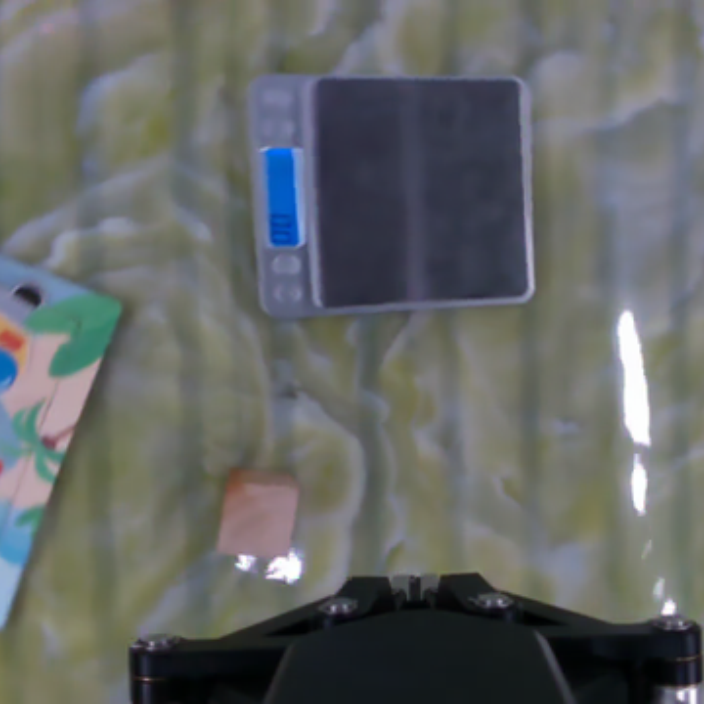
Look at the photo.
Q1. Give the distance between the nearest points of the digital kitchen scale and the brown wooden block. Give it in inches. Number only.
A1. 3

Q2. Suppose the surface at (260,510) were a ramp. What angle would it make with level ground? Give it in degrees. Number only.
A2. 3

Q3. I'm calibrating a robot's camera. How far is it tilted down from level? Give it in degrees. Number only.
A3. 82

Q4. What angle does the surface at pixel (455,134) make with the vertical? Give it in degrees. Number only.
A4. 90

